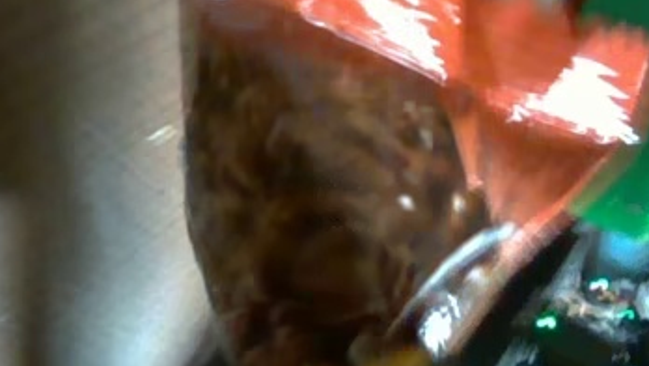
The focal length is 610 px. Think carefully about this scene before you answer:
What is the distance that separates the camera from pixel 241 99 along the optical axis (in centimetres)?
7.6

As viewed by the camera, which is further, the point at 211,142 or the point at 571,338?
the point at 571,338

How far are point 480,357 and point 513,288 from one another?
0.059m

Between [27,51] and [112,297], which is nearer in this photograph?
[27,51]

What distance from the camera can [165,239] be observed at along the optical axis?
0.137 meters

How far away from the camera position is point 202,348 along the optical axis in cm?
17.0

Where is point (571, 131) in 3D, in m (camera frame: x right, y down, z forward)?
(0.033, -0.007, 0.081)

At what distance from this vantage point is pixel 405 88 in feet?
0.248

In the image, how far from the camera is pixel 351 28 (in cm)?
7.5

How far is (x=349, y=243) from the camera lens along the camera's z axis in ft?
0.234

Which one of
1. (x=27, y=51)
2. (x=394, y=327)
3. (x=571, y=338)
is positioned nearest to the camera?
(x=394, y=327)

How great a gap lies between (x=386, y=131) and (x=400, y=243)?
14mm

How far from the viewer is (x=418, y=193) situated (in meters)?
0.074

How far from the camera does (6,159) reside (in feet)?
0.318

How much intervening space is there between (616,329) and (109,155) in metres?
0.443

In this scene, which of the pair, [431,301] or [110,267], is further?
[110,267]

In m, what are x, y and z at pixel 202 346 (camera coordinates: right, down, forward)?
(-0.034, 0.045, 0.170)

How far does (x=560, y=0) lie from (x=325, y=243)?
5.7 cm

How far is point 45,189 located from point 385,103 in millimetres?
65

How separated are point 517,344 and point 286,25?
1.447ft

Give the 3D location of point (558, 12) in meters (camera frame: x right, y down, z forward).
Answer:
(0.037, -0.027, 0.095)

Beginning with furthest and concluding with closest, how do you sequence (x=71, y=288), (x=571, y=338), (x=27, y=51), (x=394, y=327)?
(x=571, y=338) > (x=71, y=288) > (x=27, y=51) > (x=394, y=327)

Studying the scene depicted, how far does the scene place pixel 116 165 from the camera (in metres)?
0.116
